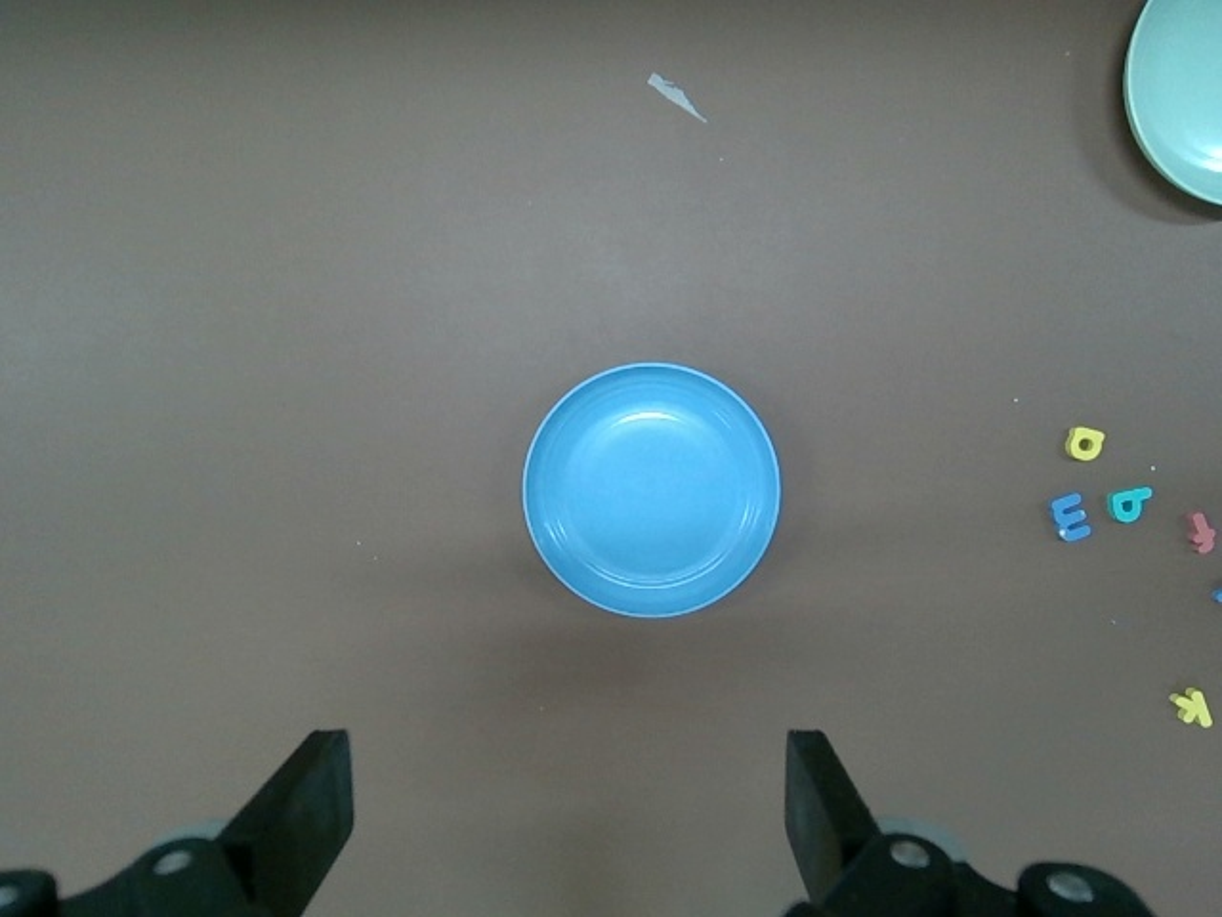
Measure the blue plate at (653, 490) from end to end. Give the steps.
Real size ≈ 19.8 cm
Endpoints: (522, 490), (779, 490)
Apparent size = 779 - 522 = 257 px
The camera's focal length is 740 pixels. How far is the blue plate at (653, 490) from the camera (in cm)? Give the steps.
Distance from the camera = focal length * real size / apparent size = 740 * 19.8 / 257 = 57.0 cm
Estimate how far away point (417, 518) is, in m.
0.598
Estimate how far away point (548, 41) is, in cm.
55.7
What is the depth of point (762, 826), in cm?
62.0
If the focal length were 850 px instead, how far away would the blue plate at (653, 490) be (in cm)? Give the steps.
Distance from the camera = focal length * real size / apparent size = 850 * 19.8 / 257 = 65.5 cm
